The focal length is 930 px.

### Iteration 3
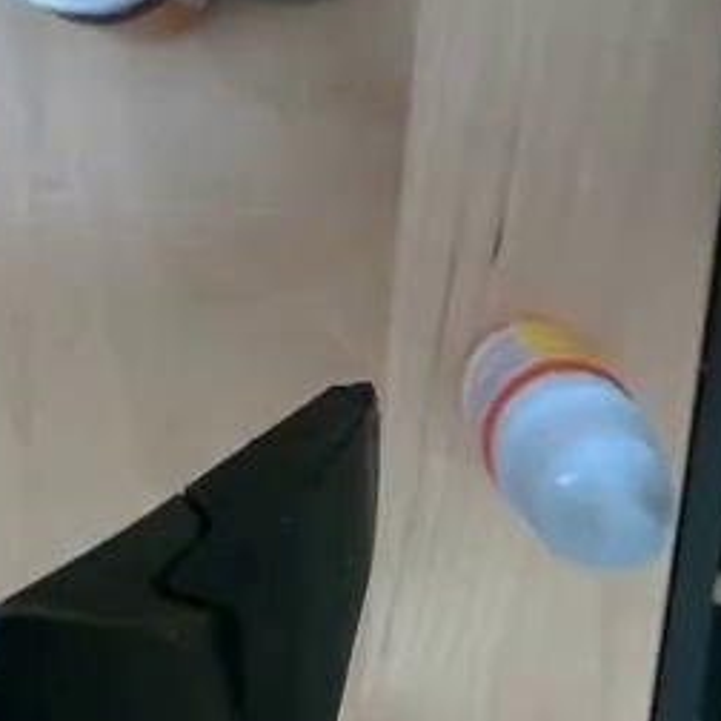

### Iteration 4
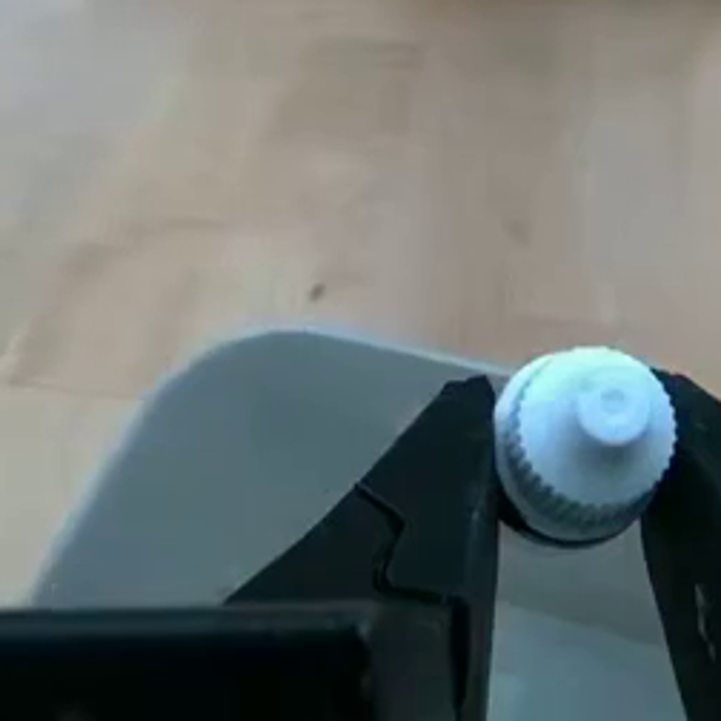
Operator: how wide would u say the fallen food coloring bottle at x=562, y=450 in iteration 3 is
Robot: 1.7 cm
